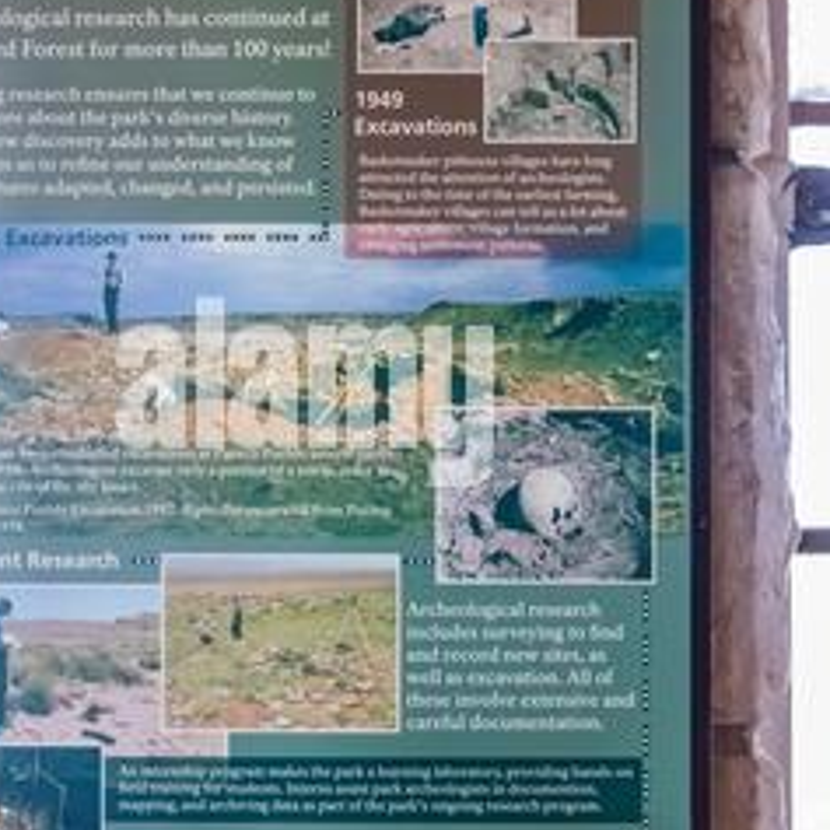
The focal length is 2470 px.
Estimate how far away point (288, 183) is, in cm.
179.0
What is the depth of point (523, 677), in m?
1.790
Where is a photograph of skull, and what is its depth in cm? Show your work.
Location: (544, 495)
Endpoints: (436, 502), (653, 488)
Span in the image = √((653 − 436)² + (502 − 488)²) = 217 px
Physical span ≈ 15.8 cm
Distance from the camera = focal length × physical span / span in the image = 2470 × 15.8 / 217 = 179.8 cm
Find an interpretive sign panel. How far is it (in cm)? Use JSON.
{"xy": [281, 474], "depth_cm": 179.3}
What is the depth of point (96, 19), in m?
1.795
